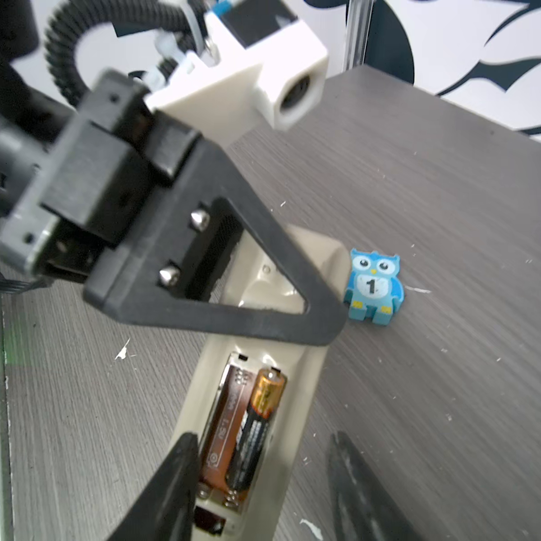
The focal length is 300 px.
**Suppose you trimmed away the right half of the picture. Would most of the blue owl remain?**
no

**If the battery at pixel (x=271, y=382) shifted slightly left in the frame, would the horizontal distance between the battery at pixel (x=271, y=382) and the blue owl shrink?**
no

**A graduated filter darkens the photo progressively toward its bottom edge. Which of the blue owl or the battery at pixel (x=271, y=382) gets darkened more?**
the battery

